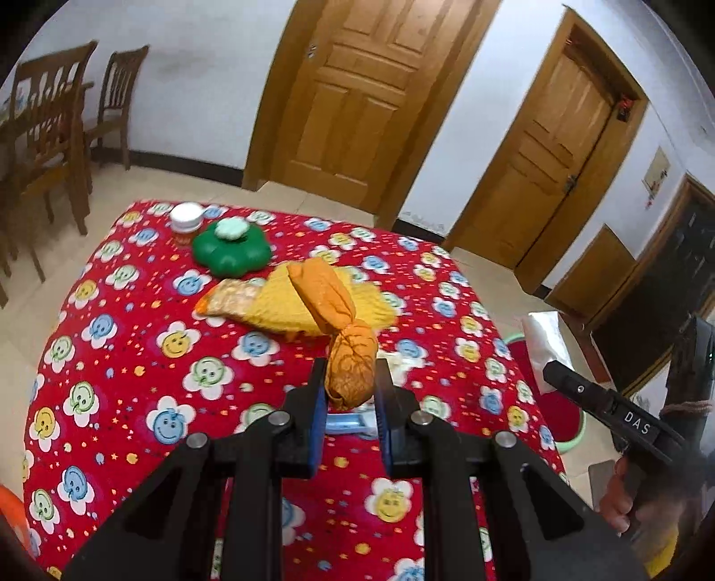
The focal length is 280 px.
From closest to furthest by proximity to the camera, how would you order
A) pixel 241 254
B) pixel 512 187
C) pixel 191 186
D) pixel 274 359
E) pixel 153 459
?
pixel 153 459
pixel 274 359
pixel 241 254
pixel 191 186
pixel 512 187

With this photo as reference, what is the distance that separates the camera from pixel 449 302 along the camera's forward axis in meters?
0.380

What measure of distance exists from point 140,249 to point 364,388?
1.024 ft

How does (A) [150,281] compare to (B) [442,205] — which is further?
(B) [442,205]

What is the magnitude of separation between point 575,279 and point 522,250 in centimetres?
57.0

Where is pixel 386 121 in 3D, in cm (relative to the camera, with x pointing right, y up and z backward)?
(19.2, 103.6, -139.5)

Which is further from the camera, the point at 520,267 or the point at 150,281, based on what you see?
the point at 520,267

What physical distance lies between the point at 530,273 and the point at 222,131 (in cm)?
244.3

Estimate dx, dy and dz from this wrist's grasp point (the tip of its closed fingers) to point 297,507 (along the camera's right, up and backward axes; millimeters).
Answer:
(-39, -111, -14)

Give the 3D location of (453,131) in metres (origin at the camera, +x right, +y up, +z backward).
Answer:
(0.535, 0.888, -1.220)

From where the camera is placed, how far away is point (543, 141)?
1.334 m

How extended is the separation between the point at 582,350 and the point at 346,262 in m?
2.399

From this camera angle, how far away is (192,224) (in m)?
0.267

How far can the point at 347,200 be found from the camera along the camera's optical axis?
1756mm

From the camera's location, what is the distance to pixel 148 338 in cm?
19.0

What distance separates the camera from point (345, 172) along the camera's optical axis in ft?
5.368

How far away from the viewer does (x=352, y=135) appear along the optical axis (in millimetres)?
1470

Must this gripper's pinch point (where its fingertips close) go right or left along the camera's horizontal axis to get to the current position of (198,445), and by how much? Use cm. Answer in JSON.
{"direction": "left", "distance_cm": 4.2}

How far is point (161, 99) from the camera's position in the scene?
1049mm

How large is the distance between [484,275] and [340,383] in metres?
1.969

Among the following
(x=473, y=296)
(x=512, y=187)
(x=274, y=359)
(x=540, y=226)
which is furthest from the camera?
(x=540, y=226)

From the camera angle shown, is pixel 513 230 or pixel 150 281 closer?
pixel 150 281

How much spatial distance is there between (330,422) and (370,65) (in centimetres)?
171.8

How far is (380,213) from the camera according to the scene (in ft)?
5.401

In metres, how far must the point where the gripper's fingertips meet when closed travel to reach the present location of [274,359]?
0.121

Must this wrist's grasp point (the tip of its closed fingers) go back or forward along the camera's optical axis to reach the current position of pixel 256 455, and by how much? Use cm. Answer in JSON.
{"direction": "back", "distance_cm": 7.4}

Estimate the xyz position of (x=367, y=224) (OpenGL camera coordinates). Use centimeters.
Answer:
(8.2, 44.8, -169.0)
